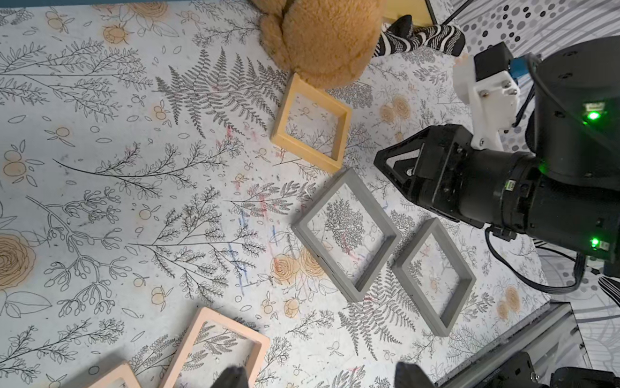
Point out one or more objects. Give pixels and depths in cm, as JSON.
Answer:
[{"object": "pinkish box", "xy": [213, 360], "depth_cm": 28.0}]

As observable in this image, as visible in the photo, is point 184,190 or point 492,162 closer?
point 492,162

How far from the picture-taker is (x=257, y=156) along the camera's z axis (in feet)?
1.177

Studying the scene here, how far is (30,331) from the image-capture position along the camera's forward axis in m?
0.227

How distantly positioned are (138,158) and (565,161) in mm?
330

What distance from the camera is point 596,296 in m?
0.614

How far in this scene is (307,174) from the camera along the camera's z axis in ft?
1.271

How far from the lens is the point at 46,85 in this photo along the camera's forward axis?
273 millimetres

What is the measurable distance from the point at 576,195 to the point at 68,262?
37.3cm

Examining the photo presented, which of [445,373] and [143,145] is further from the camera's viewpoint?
[445,373]

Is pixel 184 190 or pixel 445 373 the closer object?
pixel 184 190

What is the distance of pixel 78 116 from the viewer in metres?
0.278

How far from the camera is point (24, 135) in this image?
255 millimetres

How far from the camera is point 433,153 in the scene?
10.84 inches

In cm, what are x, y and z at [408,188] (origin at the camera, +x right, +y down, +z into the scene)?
(9.8, -0.5, 31.1)

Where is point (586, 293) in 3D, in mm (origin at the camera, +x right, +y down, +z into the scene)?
(564, 190, 626)

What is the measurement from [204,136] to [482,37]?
72.0 centimetres

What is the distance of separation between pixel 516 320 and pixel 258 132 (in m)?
0.519
